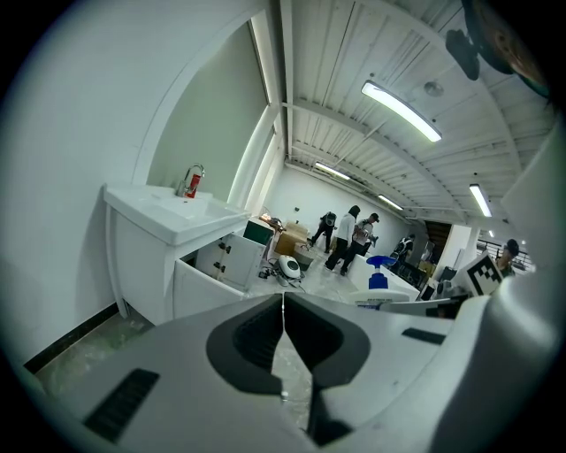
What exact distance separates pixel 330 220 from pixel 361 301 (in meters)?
4.143

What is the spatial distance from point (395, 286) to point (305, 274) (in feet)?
4.924

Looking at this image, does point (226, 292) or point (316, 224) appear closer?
point (226, 292)

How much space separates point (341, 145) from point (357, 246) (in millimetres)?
2474

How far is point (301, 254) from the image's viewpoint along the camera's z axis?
2.275m

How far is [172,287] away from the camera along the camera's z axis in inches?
16.18

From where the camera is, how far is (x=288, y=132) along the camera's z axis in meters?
2.835

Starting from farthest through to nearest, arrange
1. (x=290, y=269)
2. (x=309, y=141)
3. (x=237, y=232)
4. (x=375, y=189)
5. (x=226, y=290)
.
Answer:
(x=375, y=189)
(x=309, y=141)
(x=290, y=269)
(x=237, y=232)
(x=226, y=290)

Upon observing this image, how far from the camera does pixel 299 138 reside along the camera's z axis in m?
3.294

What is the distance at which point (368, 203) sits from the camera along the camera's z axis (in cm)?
403.4

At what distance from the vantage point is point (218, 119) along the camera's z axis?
1.004m

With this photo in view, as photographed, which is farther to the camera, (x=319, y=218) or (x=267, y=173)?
(x=319, y=218)

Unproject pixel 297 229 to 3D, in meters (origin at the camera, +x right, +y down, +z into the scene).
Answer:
(0.370, 0.068, 3.057)

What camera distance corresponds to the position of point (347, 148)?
2.818 metres

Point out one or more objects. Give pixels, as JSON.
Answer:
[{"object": "cabinet", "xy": [146, 262]}]

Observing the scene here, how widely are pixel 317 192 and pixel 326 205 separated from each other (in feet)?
1.706

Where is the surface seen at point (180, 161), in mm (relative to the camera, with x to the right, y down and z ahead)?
(-785, -510, 838)

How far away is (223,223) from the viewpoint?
0.675 metres
